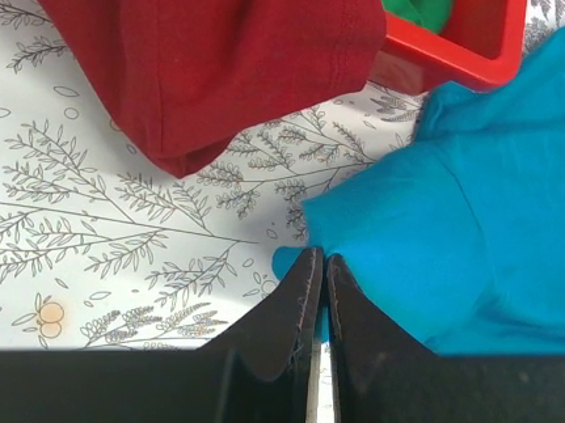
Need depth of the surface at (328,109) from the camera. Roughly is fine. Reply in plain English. By my estimate, the surface at (328,109) is 31 centimeters from the camera.
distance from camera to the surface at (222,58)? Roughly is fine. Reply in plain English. In camera coordinates, the surface at (222,58) has a depth of 21 centimeters.
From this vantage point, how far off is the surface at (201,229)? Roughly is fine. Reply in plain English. From the viewpoint of this photo, the surface at (201,229) is 28 centimeters away.
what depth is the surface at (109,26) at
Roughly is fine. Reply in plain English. The surface at (109,26) sits 21 centimeters from the camera.
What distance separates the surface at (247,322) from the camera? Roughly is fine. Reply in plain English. From the viewpoint of this photo, the surface at (247,322) is 9 centimeters away.
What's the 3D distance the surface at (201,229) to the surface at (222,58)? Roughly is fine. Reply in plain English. Straight-line distance, the surface at (201,229) to the surface at (222,58): 10 centimeters.
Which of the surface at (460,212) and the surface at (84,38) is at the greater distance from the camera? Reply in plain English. Ranking the surface at (460,212) and the surface at (84,38) by depth, the farther comes out as the surface at (460,212).
